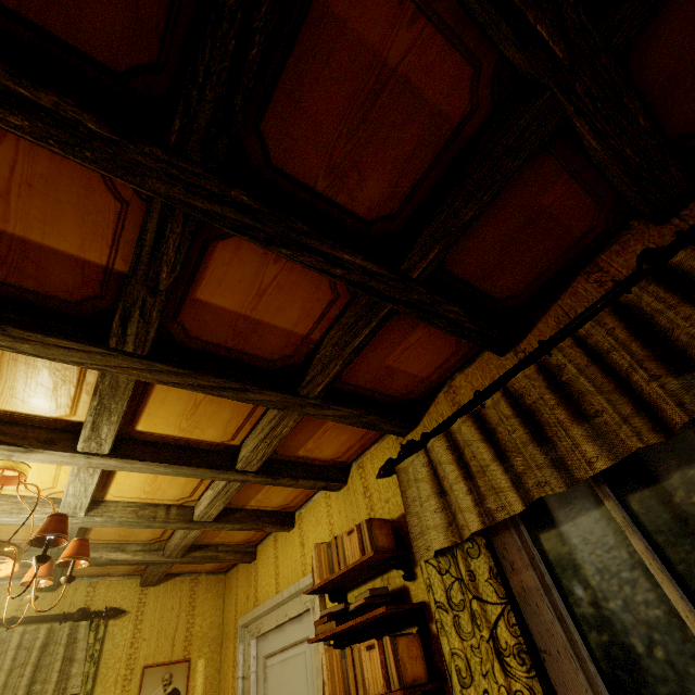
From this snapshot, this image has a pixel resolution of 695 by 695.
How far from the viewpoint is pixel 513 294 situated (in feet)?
5.76

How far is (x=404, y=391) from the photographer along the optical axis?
2178mm

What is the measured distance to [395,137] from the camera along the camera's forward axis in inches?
45.3

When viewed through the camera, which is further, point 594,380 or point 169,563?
point 169,563

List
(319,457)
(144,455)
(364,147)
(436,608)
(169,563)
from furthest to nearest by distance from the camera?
(169,563) → (319,457) → (144,455) → (436,608) → (364,147)

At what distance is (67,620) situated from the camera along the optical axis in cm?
316

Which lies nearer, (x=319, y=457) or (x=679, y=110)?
(x=679, y=110)

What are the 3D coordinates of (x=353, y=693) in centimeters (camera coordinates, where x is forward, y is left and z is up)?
(175, -3, -174)

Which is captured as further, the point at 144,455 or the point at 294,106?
the point at 144,455

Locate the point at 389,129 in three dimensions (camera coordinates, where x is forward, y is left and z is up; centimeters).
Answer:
(113, -14, 71)

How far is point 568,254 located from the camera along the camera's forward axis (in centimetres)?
163

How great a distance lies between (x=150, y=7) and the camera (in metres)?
0.85

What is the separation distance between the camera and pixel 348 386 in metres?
2.04

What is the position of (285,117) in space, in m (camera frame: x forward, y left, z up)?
(1.06, 0.19, 0.70)

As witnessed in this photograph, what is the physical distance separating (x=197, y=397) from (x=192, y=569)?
121 inches

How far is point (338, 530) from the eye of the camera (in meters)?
2.62

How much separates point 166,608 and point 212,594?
468 millimetres

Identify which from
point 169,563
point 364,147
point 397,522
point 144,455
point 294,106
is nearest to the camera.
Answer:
point 294,106

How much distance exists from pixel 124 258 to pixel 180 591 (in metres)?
3.99

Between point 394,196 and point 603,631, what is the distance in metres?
1.78

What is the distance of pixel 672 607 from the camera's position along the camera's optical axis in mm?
1158

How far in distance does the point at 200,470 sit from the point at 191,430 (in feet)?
0.96

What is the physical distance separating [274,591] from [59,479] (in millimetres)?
2009
